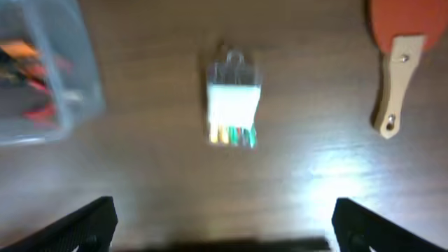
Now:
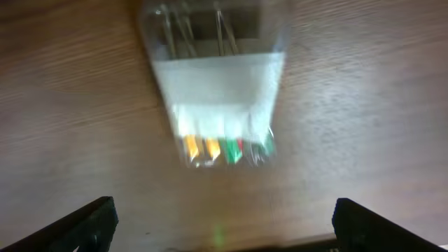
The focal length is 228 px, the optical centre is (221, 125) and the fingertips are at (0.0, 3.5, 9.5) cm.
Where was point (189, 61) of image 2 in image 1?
[221, 85]
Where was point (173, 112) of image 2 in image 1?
[210, 108]
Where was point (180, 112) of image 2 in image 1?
[213, 109]
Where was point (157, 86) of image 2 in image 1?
[205, 94]
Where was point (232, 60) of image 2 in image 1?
[238, 87]
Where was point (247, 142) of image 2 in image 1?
[241, 129]
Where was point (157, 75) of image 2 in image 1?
[207, 89]
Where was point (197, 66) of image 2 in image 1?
[224, 88]
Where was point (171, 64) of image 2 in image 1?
[214, 86]
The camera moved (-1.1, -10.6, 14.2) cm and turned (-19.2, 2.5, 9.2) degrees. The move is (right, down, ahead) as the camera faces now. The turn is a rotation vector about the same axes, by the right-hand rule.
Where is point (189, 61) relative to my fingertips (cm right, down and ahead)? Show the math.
Same point in image 1: (221, 85)
Lens distortion: small
Corrected for the turn = (221, 85) rotated by (19.2, -2.5, -9.2) degrees = (196, 0)
Parallax in y = 0 - 61 = -61 px
Pixels from centre = 0 - 125 = -125 px
Depth = (focal length * move down - pixels from centre * move ahead) / parallax = (228 * (-10.6) - (-125) * 14.2) / (-61) = (-2416.8 - (-1775)) / (-61) = -641.8 / (-61) = 10.5 cm
Right of the camera = (x - centre x) * depth / focal length = (189 - 221) * 10.5 / 228 = -1.5 cm
Down from the camera = (y - centre y) * depth / focal length = (61 - 125) * 10.5 / 228 = -2.9 cm
Offset = (right, down, depth) - fingertips = (-1.5, -2.9, 10.5) - (0.0, 3.5, 9.5) = (-1.5, -6.4, 1.0) cm
Between the fingers? no
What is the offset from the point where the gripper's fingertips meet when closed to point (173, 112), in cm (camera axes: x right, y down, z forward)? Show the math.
Same point in image 1: (210, 108)
Lens distortion: small
Corrected for the turn = (210, 108) rotated by (19.2, -2.5, -9.2) degrees = (189, 29)
Parallax in y = 29 - 112 = -83 px
Pixels from centre = 29 - 125 = -96 px
Depth = (focal length * move down - pixels from centre * move ahead) / parallax = (228 * (-10.6) - (-96) * 14.2) / (-83) = (-2416.8 - (-1363.2)) / (-83) = -1053.6 / (-83) = 12.7 cm
Right of the camera = (x - centre x) * depth / focal length = (173 - 221) * 12.7 / 228 = -2.7 cm
Down from the camera = (y - centre y) * depth / focal length = (112 - 125) * 12.7 / 228 = -0.7 cm
Offset = (right, down, depth) - fingertips = (-2.7, -0.7, 12.7) - (0.0, 3.5, 9.5) = (-2.7, -4.2, 3.2) cm
Between the fingers? no
